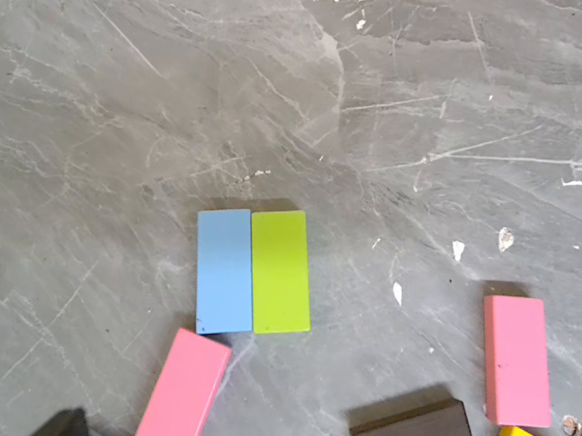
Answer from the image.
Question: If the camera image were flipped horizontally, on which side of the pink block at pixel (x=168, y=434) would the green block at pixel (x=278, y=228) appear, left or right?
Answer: left

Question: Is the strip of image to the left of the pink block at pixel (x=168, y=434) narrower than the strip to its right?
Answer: yes

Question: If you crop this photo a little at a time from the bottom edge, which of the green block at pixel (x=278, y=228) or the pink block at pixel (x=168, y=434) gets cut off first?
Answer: the pink block

